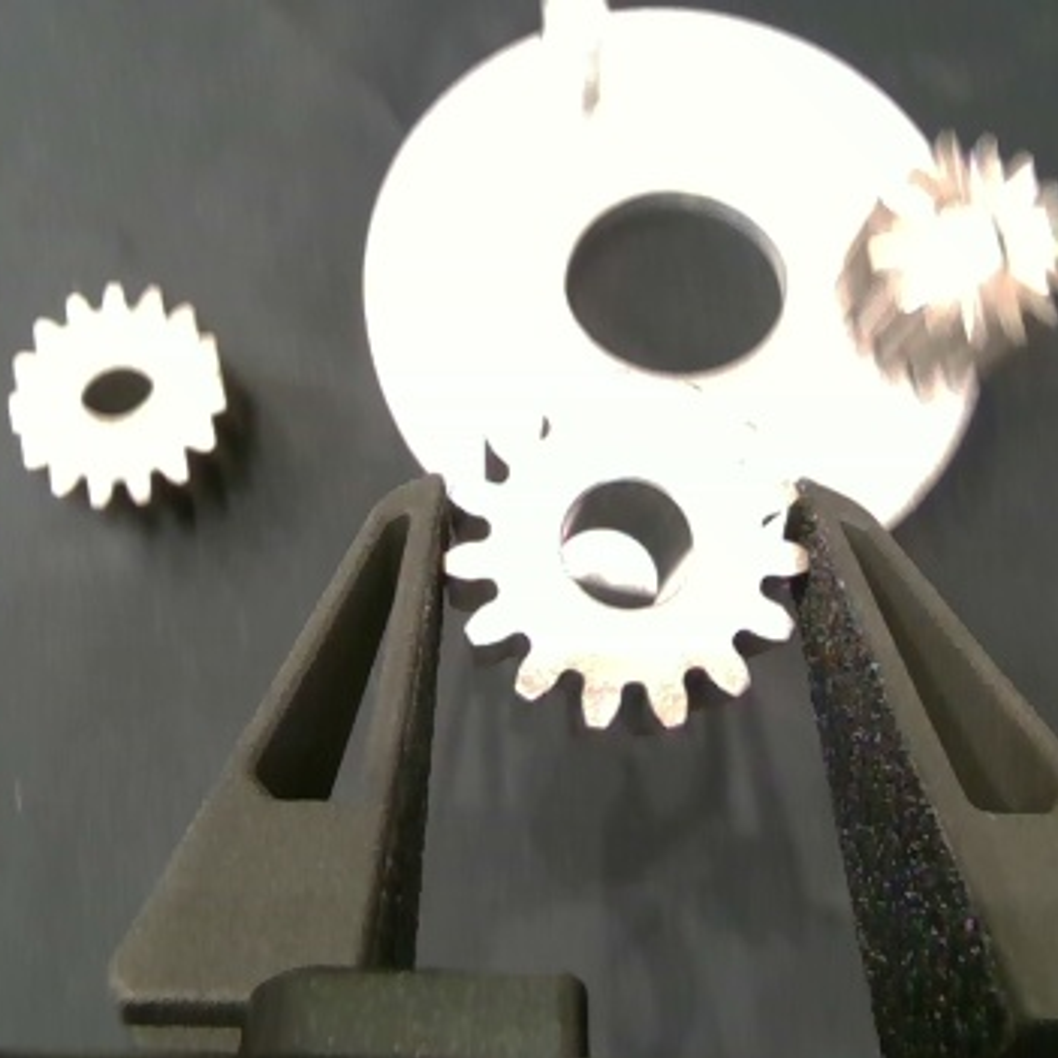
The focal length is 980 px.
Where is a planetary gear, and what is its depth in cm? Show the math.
Pixel: (122, 390)
Opposite edges: (10, 412), (221, 377)
Span in pixels = √((221 - 10)² + (412 - 377)²) = 214 px
Physical span ≈ 4.1 cm
Depth = focal length · physical span / span in pixels = 980 · 4.1 / 214 = 18.8 cm
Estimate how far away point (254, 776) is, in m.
0.08
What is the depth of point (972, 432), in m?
0.21
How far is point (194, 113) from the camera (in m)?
0.23
